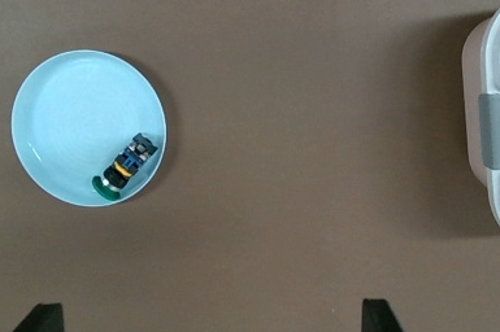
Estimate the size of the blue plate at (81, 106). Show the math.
True size ≈ 18.2 cm
Edges: (88, 51), (88, 205)
Size in the image = 205 - 51 = 154 px
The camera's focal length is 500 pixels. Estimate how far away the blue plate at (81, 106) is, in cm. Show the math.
Distance = focal length · true size / size in the image = 500 · 18.2 / 154 = 59.1 cm
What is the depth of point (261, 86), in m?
0.580
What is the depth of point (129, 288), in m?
0.627
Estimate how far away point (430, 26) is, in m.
0.556
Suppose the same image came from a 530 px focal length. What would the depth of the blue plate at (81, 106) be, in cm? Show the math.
Distance = focal length · true size / size in the image = 530 · 18.2 / 154 = 62.6 cm
